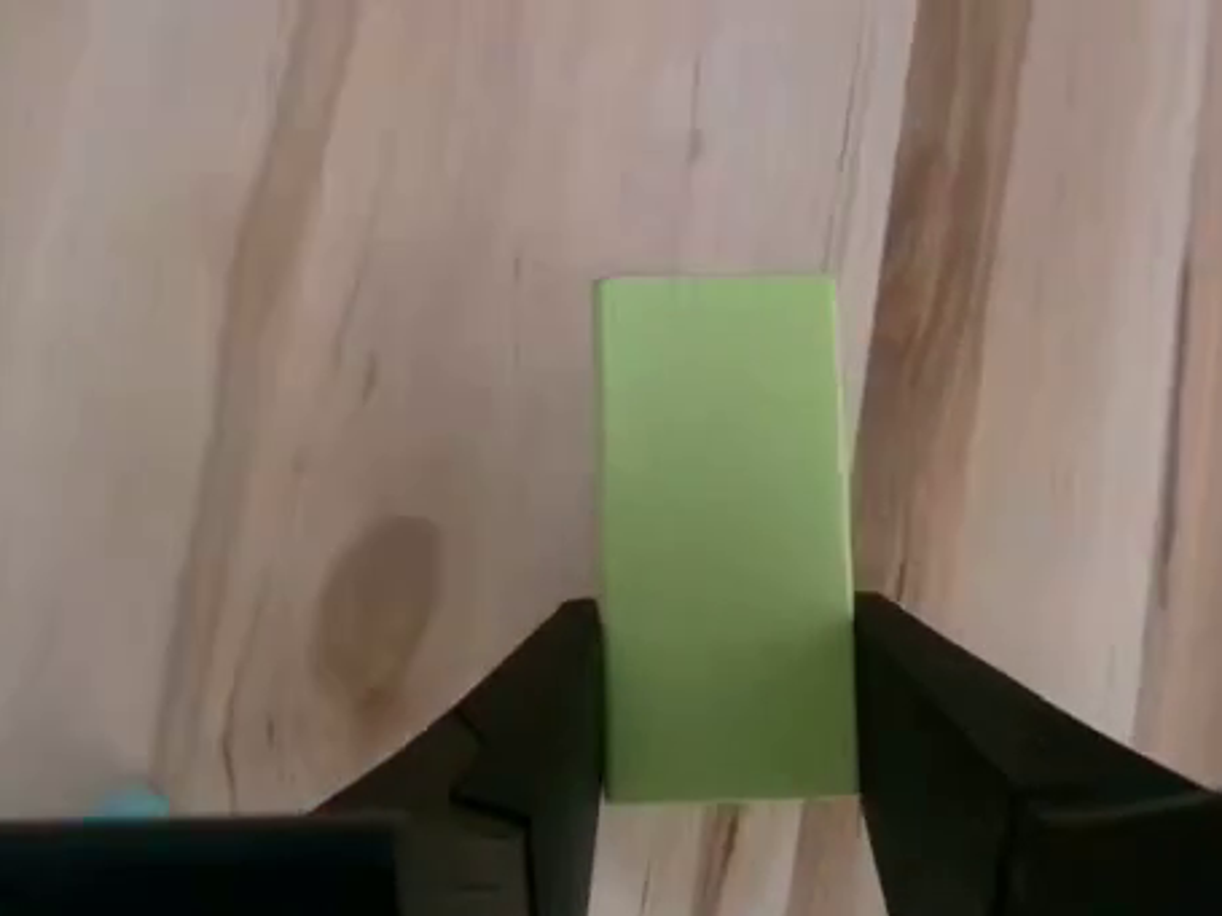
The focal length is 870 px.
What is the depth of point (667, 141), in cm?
13.7
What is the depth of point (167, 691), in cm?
13.0
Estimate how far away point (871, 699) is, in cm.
8.7
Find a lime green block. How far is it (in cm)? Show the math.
Location: (718, 358)
Opposite edges: (721, 281), (731, 799)
Size in the image = √((731 − 721)² + (799 − 281)²) = 518 px
Physical size ≈ 5.9 cm
Depth = focal length × physical size / size in the image = 870 × 5.9 / 518 = 9.9 cm
